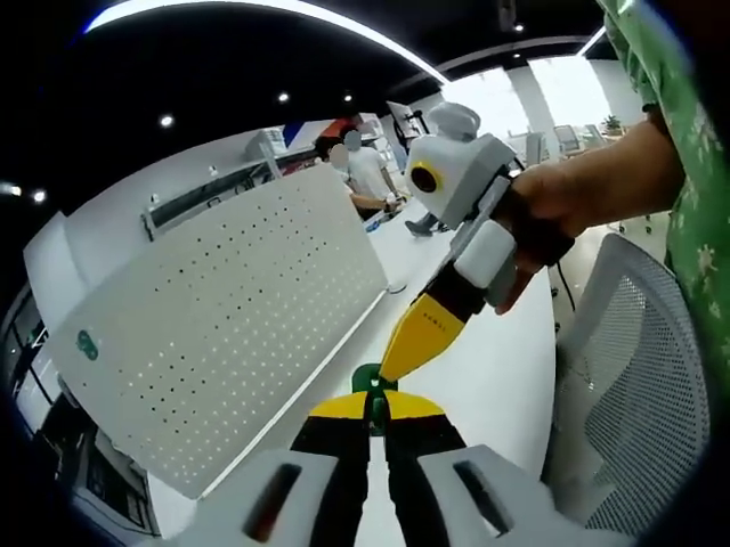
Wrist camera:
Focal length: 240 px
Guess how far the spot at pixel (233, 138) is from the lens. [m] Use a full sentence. The spot at pixel (233, 138) is at a depth of 2.51 m.
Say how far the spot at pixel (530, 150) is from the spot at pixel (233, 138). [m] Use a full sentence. The actual distance between the spot at pixel (530, 150) and the spot at pixel (233, 138) is close to 3.42 m.
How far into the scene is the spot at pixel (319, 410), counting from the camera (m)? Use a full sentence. The camera's distance to the spot at pixel (319, 410) comes out to 0.08 m.
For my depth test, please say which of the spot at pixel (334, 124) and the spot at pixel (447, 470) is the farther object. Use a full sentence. Of the spot at pixel (334, 124) and the spot at pixel (447, 470), the one sitting further away is the spot at pixel (334, 124).
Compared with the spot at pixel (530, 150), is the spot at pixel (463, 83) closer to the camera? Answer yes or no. No
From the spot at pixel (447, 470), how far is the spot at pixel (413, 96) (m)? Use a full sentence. Between the spot at pixel (447, 470) and the spot at pixel (413, 96), the distance is 6.42 m.
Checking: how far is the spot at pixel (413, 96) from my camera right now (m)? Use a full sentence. The spot at pixel (413, 96) has a depth from the camera of 4.54 m.
